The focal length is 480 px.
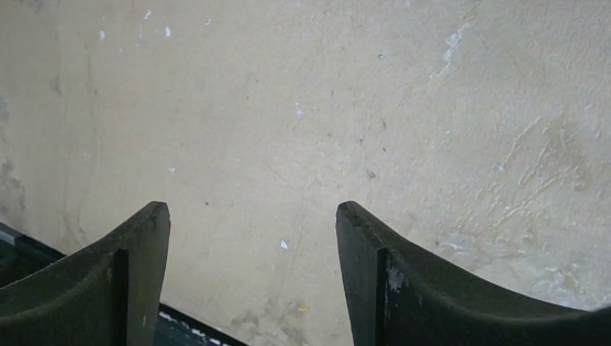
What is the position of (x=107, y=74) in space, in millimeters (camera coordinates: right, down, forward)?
(-157, -78, 359)

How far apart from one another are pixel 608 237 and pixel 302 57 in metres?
0.17

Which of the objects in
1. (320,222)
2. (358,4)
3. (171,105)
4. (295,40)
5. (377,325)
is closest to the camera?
(377,325)

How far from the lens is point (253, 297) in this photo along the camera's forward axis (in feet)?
1.14

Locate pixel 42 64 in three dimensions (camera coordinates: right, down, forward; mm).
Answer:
(-236, -97, 399)

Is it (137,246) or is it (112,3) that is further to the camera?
(112,3)

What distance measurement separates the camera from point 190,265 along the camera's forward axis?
0.37 meters

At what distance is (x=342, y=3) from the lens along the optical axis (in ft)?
0.82

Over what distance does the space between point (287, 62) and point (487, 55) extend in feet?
0.35

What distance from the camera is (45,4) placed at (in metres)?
0.37

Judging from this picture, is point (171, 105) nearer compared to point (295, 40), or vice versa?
point (295, 40)

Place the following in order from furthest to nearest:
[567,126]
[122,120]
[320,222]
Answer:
[122,120], [320,222], [567,126]

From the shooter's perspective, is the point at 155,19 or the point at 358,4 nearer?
the point at 358,4

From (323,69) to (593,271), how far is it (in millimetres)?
163

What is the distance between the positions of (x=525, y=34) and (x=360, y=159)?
0.333 ft

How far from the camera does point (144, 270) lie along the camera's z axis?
11.2cm

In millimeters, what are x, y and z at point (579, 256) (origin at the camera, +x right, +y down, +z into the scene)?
(125, 38, 232)

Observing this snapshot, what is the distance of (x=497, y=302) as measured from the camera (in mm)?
75

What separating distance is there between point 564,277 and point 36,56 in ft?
1.40

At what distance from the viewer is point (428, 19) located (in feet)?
0.76

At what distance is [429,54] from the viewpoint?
23.7 centimetres

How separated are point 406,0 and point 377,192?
0.338ft

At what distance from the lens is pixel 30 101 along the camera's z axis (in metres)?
0.42
